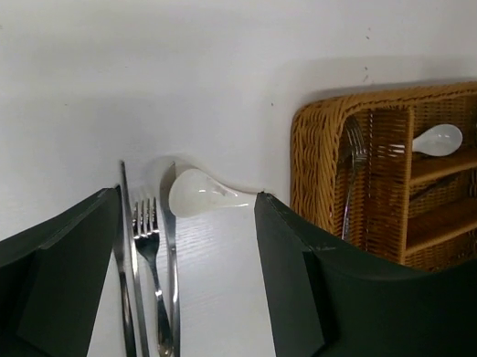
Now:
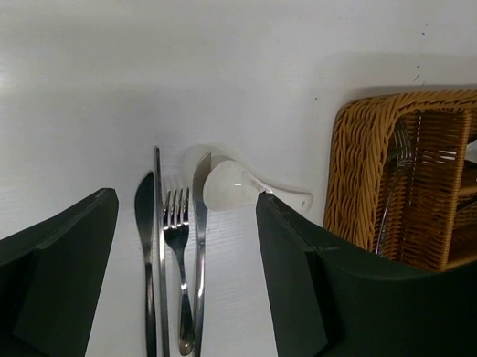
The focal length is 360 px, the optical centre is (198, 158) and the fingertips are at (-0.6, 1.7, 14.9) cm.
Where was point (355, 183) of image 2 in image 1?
[313, 181]
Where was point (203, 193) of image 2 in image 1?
[169, 201]
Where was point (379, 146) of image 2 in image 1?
[331, 145]
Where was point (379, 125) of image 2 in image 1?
[329, 126]
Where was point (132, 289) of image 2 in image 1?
[109, 298]
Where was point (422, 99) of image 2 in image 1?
[367, 99]
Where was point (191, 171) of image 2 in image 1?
[157, 181]
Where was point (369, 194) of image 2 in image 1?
[325, 190]
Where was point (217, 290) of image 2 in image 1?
[190, 294]
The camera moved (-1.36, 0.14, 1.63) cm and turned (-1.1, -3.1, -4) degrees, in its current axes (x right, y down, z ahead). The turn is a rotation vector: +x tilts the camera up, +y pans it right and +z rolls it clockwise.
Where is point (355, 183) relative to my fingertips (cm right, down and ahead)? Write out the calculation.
In image 1: (313, 181)
Lens distortion: small
Corrected for the turn = (313, 181) rotated by (1.1, 3.1, 4) degrees = (333, 183)
Parallax in x = 333 - 355 = -22 px
Pixels from centre = 333 - 198 = 135 px
Depth = (focal length · move right - pixels from centre · move ahead) / parallax = (360 · (-1.36) - 135 · 1.63) / (-22) = (-489.6 - 220.05) / (-22) = -709.65 / (-22) = 32.3 cm
Right of the camera = (x - centre x) · depth / focal length = (355 - 198) · 32.3 / 360 = 14.1 cm
Down from the camera = (y - centre y) · depth / focal length = (183 - 158) · 32.3 / 360 = 2.2 cm
From the fingertips = (right, down, depth) - fingertips = (14.1, 2.2, 32.3) - (-0.6, 1.7, 14.9) = (14.7, 0.5, 17.4) cm
Between the fingers? no
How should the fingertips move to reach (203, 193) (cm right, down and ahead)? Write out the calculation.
In image 1: (169, 201)
Lens distortion: small
Corrected for the turn = (169, 201) rotated by (1.1, 3.1, 4) degrees = (186, 192)
Parallax in x = 186 - 203 = -17 px
Pixels from centre = 186 - 198 = -12 px
Depth = (focal length · move right - pixels from centre · move ahead) / parallax = (360 · (-1.36) - (-12) · 1.63) / (-17) = (-489.6 - (-19.56)) / (-17) = -470.04 / (-17) = 27.6 cm
Right of the camera = (x - centre x) · depth / focal length = (203 - 198) · 27.6 / 360 = 0.4 cm
Down from the camera = (y - centre y) · depth / focal length = (193 - 158) · 27.6 / 360 = 2.7 cm
From the fingertips = (right, down, depth) - fingertips = (0.4, 2.7, 27.6) - (-0.6, 1.7, 14.9) = (1.0, 1.0, 12.7) cm
Between the fingers? no
